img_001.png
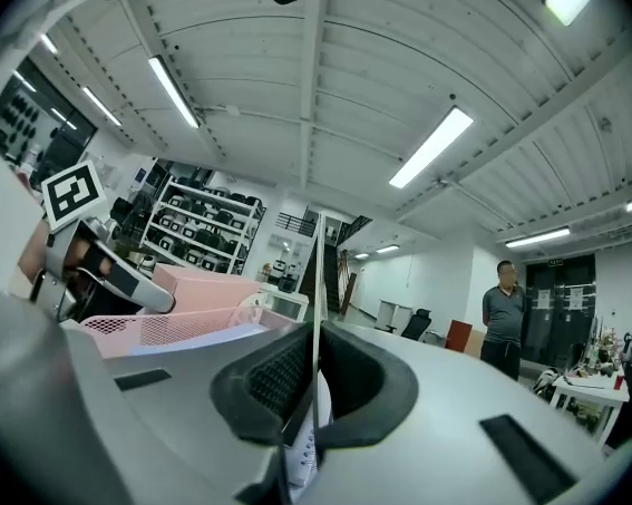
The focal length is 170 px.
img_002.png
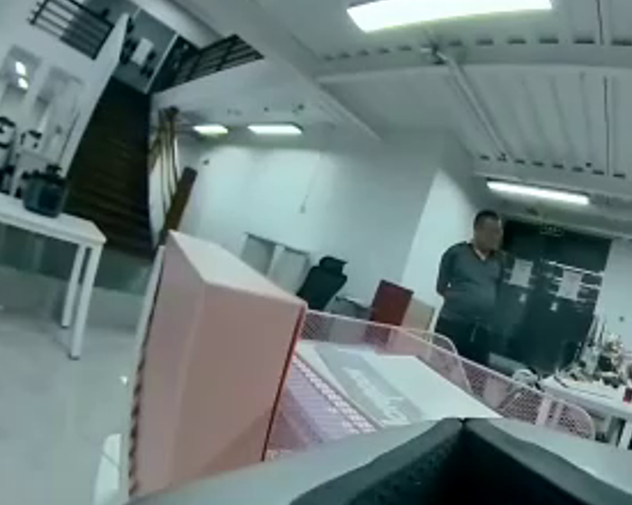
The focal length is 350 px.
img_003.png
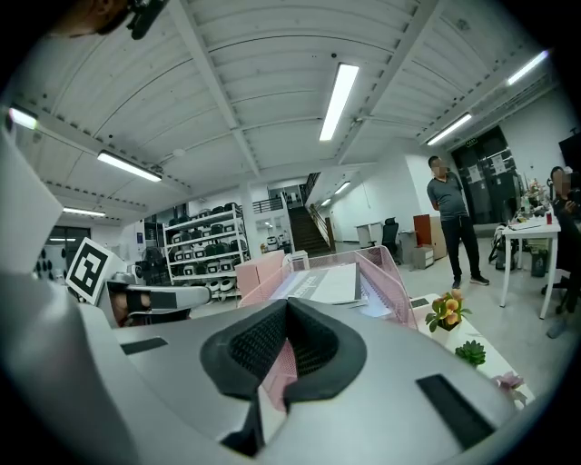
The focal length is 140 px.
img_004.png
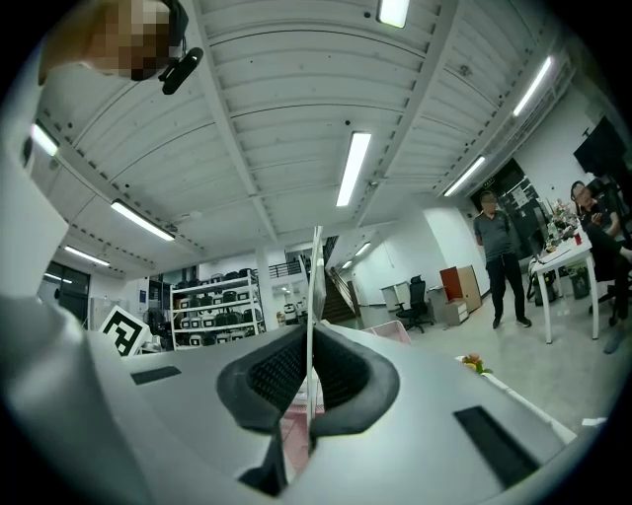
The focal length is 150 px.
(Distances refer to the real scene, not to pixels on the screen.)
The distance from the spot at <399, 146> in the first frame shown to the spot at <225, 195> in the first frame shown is 293 cm.
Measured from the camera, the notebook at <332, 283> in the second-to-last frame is 29 cm away.
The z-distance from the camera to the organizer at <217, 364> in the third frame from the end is 20 cm.
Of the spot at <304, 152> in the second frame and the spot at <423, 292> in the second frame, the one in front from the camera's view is the spot at <423, 292> in the second frame.
